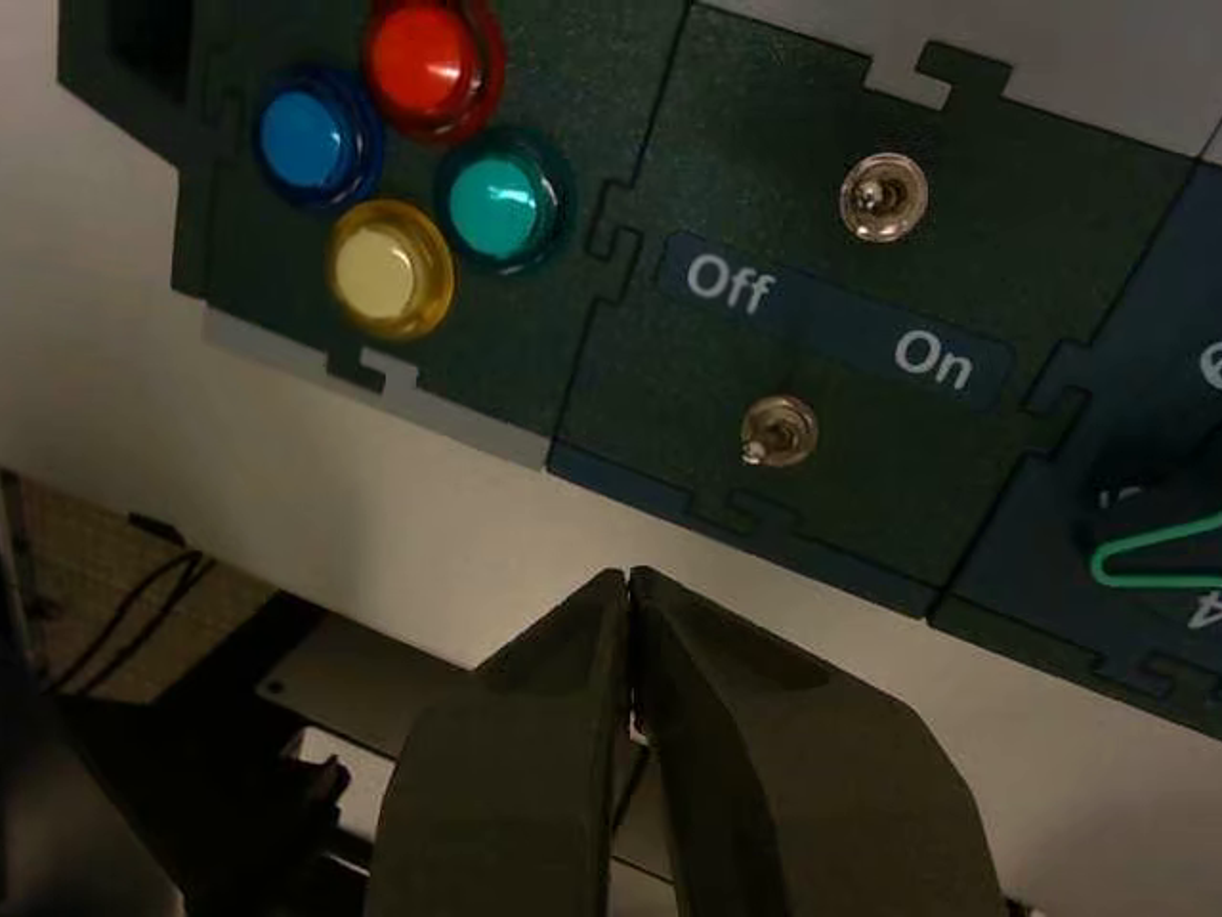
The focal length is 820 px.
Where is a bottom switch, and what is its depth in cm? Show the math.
Position in the image: (778, 428)
Edge pixels: (741, 431), (818, 431)
Size in the image = 818 − 741 = 77 px
Actual size ≈ 1.7 cm
Distance = focal length × actual size ÷ size in the image = 820 × 1.7 ÷ 77 = 18.1 cm
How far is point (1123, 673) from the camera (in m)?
0.185
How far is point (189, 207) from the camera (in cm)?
20.6
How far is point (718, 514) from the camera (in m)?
0.198
